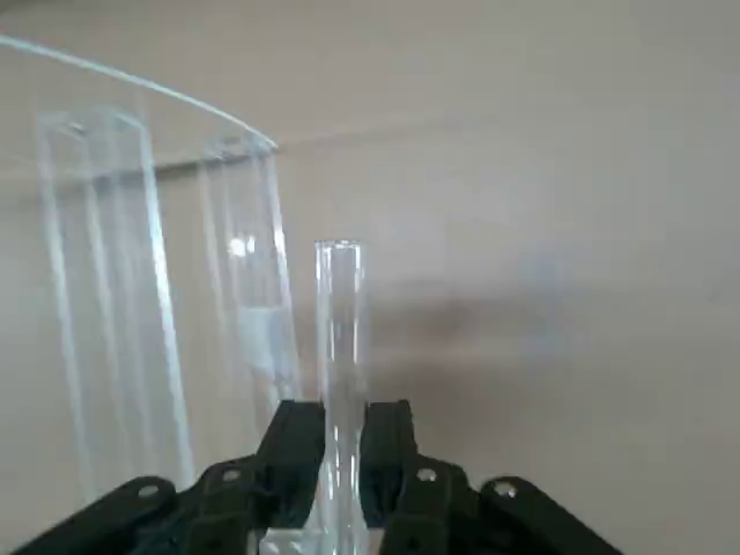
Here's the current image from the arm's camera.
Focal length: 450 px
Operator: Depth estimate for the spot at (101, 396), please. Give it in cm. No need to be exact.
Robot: 37 cm
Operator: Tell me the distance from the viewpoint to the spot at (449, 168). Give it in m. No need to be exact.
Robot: 0.34 m
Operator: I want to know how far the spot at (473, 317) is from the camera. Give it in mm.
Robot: 335 mm
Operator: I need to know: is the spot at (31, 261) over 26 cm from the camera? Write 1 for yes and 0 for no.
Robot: 1
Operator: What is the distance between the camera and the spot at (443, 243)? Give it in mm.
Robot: 337 mm
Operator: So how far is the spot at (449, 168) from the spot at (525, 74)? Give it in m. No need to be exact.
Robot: 0.09 m
